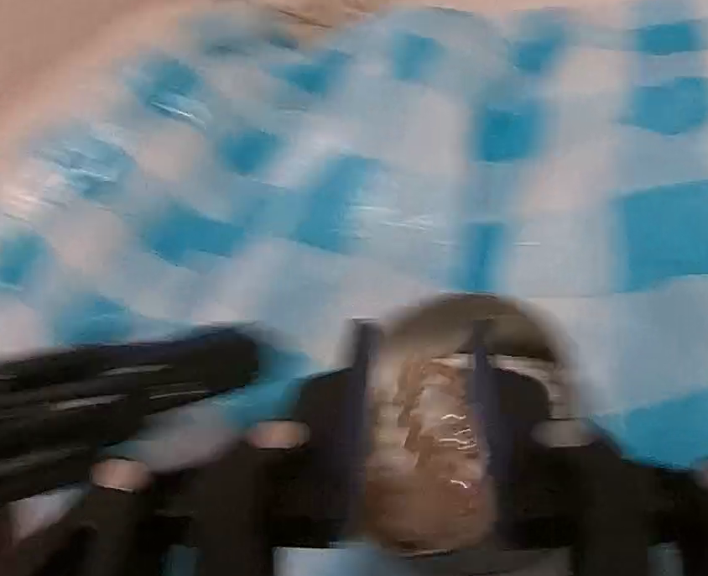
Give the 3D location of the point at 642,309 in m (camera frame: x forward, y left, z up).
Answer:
(0.187, -0.116, -0.012)

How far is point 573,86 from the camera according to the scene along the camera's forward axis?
1.000 ft

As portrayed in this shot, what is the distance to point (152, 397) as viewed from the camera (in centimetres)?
13.9

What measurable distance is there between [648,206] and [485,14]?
345 millimetres

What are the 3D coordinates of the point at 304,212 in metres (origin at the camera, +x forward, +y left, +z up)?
(0.290, 0.029, 0.042)

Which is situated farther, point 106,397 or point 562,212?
point 562,212

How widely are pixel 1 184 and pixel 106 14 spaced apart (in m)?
0.474

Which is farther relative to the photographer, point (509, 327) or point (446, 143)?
point (446, 143)

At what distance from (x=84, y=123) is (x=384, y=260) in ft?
1.152

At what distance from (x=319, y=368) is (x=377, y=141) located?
12.7 cm

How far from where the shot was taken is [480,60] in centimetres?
32.7

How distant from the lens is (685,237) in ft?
0.617

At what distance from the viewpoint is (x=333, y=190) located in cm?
28.2

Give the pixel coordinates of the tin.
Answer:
[462,388]

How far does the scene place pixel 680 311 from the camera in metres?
0.171

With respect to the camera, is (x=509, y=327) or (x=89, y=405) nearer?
(x=89, y=405)

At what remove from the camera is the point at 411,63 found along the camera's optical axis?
12.00 inches

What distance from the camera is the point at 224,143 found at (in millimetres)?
465
